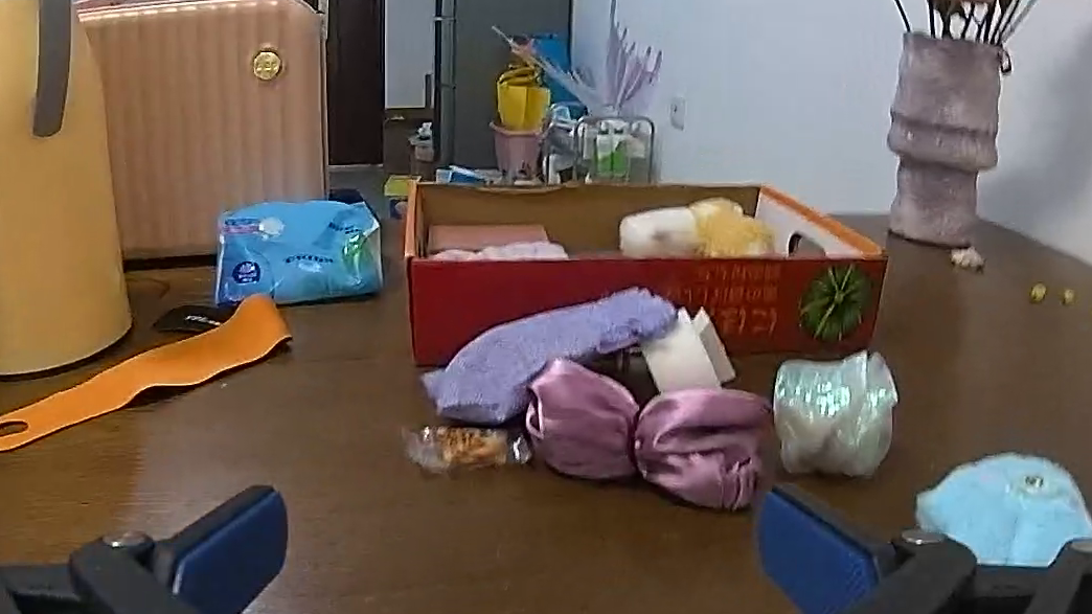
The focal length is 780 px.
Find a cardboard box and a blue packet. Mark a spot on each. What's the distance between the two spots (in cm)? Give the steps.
Cardboard box: at (781, 304), depth ≈ 50.0 cm
Blue packet: at (294, 252), depth ≈ 57.2 cm
Difference across the image ≈ 34.6 cm
Depth difference = 57.2 − 50.0 = 7.2 cm
Straight-line distance = √(difference across the image² + depth difference²) = √(34.6² + 7.2²) = 35.3 cm
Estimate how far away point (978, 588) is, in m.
0.08
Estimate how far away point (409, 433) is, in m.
0.38
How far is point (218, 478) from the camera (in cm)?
35.9
